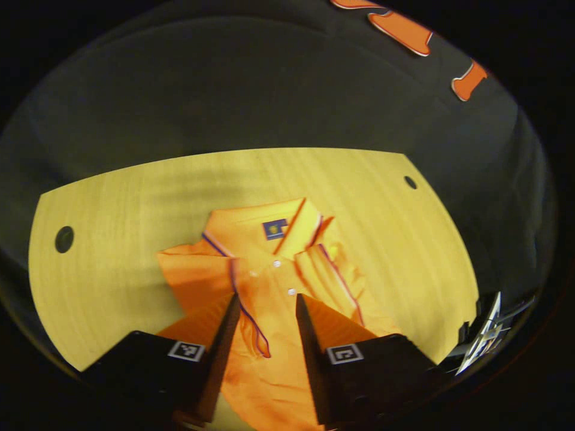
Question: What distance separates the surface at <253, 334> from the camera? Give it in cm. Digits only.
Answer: 19.2

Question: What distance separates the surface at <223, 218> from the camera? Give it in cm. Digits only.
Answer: 26.7

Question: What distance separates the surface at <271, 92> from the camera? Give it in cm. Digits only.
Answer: 24.5

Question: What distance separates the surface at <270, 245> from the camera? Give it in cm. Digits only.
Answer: 26.2

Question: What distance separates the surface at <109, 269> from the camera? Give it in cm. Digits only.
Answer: 17.5

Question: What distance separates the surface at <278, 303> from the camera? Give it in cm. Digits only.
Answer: 22.0

